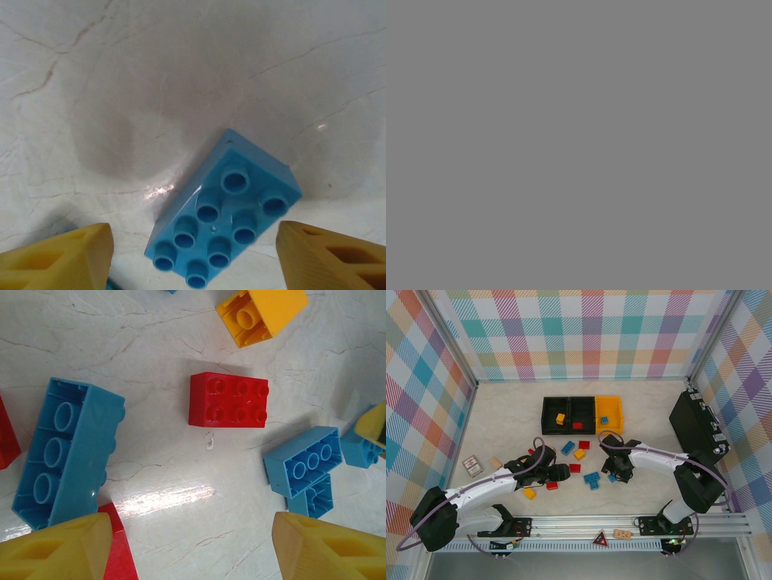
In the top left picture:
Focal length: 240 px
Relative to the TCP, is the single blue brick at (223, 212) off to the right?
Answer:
yes
